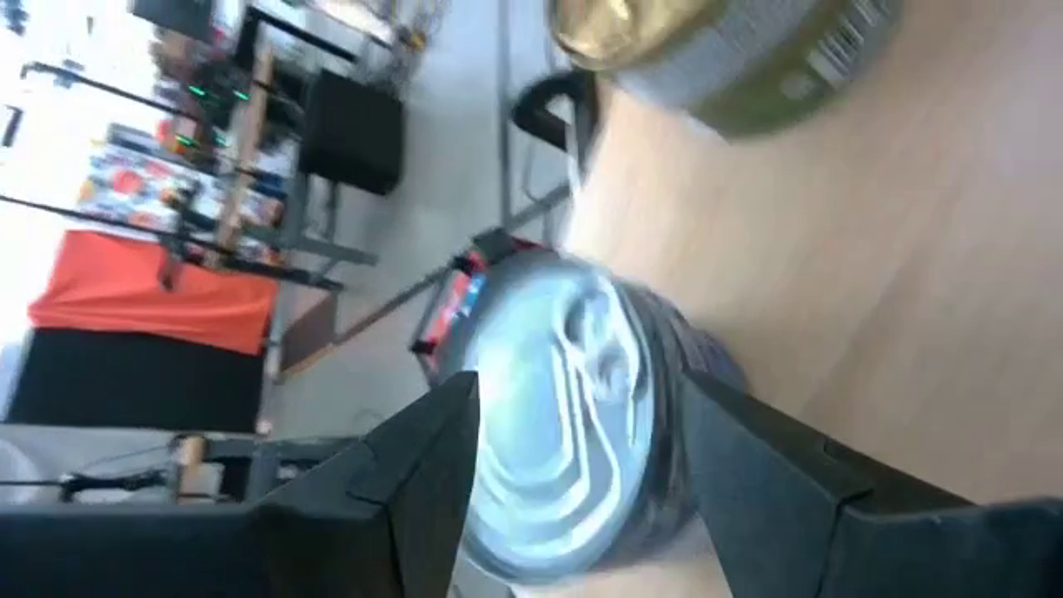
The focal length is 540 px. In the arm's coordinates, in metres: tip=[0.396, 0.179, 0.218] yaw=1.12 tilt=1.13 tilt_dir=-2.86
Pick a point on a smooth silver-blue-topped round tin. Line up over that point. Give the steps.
Smooth silver-blue-topped round tin: pixel (572, 422)
Where the gripper would land: (633, 404)
Offset right in the picture ≈ -0.017 m
Offset up in the picture ≈ -0.002 m
Picture right, in the arm's axes = (cos(yaw), sin(yaw)) = (cos(1.12), sin(1.12)) = (0.436, 0.900)
Picture up, in the arm's axes = (-sin(yaw), cos(yaw)) = (-0.900, 0.436)
Move = offset right × picture right + offset up × picture up = -0.017 × (0.436, 0.900) + (-0.002) × (-0.900, 0.436) = (-0.006, -0.016) m
New position = tip + move = (0.396, 0.179) + (-0.006, -0.016) = (0.390, 0.163) m
Length of the move = √((-0.006)² + (-0.016)²) = 0.017 m
Lined up already (within 0.02 m)? 0.017 < 0.02, so yes
